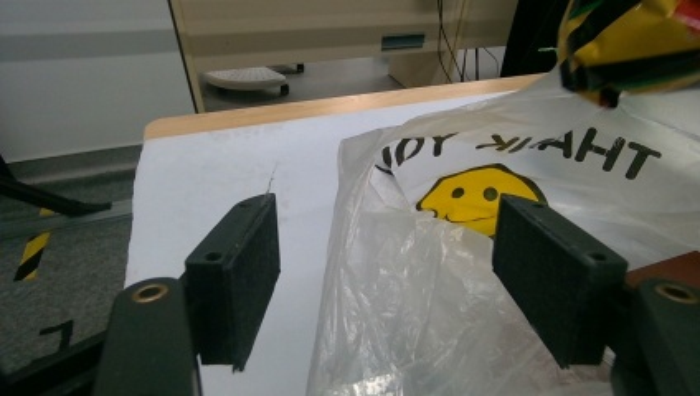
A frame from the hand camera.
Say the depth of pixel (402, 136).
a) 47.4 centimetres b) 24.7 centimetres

b) 24.7 centimetres

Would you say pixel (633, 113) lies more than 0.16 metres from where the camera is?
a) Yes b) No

a) Yes

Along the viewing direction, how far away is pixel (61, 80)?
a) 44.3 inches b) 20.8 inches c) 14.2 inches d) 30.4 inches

a) 44.3 inches

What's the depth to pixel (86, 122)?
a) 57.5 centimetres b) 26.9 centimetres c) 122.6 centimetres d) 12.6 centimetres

c) 122.6 centimetres

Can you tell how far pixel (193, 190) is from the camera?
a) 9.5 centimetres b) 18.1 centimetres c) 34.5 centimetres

c) 34.5 centimetres

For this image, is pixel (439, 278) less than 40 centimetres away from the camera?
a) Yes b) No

a) Yes

